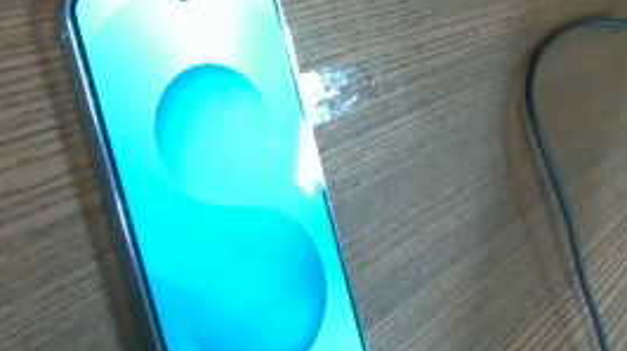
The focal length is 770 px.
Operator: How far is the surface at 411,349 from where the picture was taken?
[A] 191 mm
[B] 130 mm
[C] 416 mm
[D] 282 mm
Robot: [D] 282 mm
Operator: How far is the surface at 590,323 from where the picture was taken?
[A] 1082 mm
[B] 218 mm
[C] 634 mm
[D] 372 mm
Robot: [D] 372 mm
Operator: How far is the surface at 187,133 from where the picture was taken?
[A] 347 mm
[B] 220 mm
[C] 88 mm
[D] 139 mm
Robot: [B] 220 mm
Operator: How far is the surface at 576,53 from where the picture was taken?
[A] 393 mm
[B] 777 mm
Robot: [A] 393 mm
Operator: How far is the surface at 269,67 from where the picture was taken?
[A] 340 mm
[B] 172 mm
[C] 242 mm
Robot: [C] 242 mm
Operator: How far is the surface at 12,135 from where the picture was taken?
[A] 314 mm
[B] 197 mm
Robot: [B] 197 mm
